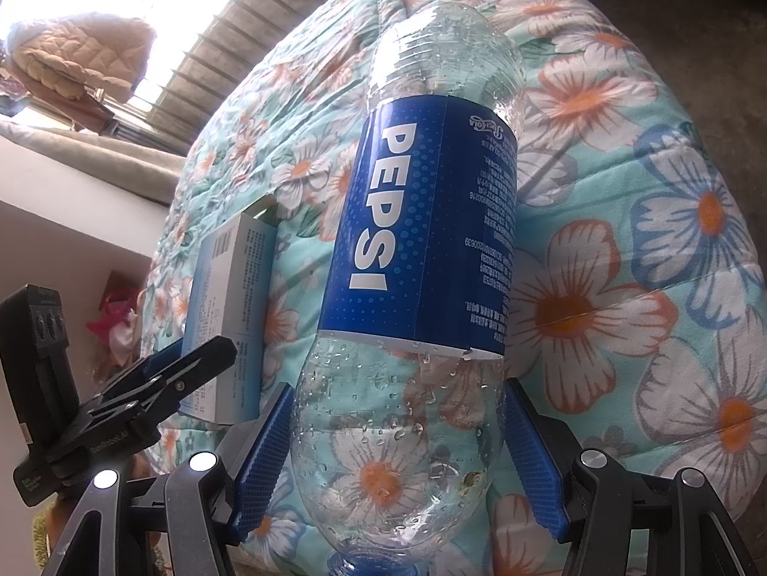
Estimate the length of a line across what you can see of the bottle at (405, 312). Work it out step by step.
True size ≈ 5.3 cm
Edges: (322, 307), (506, 318)
Apparent size = √((506 - 322)² + (318 - 307)²) = 184 px
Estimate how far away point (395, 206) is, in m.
0.096
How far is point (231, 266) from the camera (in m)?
0.199
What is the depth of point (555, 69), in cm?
14.1
